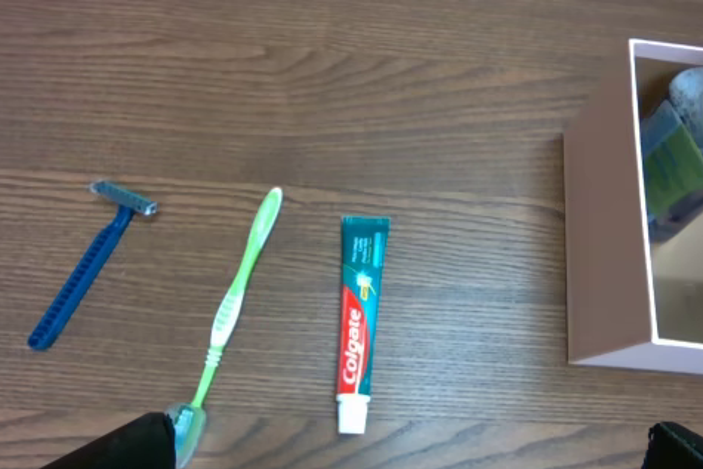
[request] If the robot finishes with the blue razor near (x=88, y=267) and moves on to the toothpaste tube near (x=360, y=326), is its sideways motion in the image to the right or left?
[reply] right
[request] A vertical partition drawn in the image halfway between the toothpaste tube near (x=360, y=326) and the green toothbrush near (x=236, y=302) splits the picture in two. Which part holds the toothpaste tube near (x=360, y=326): left or right?
[reply] right
[request] Suppose the blue razor near (x=88, y=267) got nudged directly away from the green toothbrush near (x=236, y=302). Would it move to the right or left in the image?
[reply] left
